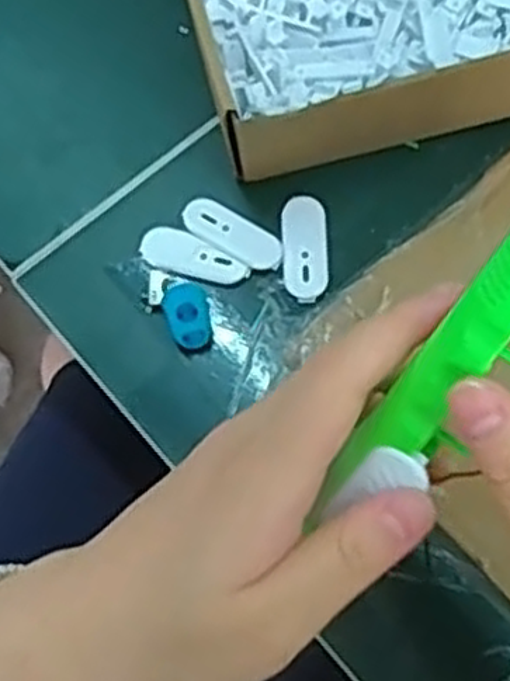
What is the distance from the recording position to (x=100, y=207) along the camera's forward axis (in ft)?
1.475

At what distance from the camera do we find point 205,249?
0.438 metres

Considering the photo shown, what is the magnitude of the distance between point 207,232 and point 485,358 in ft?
0.737

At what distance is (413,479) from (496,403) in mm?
42

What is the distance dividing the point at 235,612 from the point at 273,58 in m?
0.257

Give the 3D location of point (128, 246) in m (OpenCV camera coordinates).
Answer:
(-0.057, -0.043, 0.446)

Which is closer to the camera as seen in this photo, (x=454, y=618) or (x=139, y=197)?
(x=454, y=618)

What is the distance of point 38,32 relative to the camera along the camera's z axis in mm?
480

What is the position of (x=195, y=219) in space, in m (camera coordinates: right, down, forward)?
(-0.027, -0.055, 0.442)

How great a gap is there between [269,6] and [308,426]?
0.249 metres

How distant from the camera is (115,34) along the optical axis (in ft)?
1.551

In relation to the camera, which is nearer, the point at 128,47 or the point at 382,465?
the point at 382,465

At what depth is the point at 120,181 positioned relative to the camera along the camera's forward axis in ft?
1.487

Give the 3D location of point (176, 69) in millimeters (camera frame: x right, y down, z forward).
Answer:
(-38, -131, 466)

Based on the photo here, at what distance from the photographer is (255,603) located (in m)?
0.264

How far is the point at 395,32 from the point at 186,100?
10.3 cm

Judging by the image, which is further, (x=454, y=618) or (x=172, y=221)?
(x=172, y=221)

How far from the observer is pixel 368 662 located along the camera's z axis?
40.0cm

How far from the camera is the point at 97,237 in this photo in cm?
44.6

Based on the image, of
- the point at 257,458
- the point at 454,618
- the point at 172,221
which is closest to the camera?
the point at 257,458

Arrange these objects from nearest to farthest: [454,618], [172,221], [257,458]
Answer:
[257,458] → [454,618] → [172,221]

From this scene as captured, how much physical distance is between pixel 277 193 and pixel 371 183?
1.76 inches

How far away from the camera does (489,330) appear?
23.3cm
